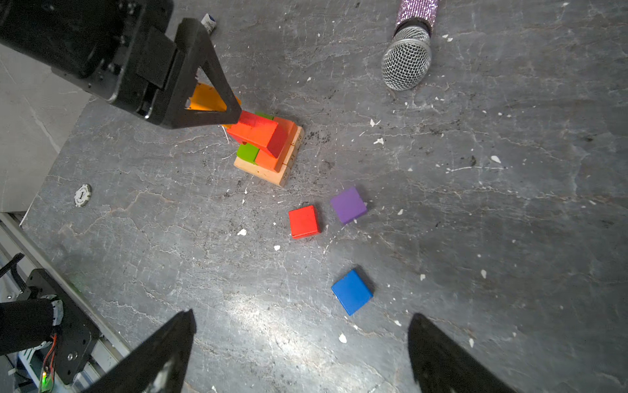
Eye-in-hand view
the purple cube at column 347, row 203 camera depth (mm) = 236
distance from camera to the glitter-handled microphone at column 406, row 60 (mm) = 225
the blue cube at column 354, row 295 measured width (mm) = 29
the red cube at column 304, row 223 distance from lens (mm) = 245
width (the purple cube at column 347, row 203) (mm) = 29
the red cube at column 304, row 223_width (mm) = 31
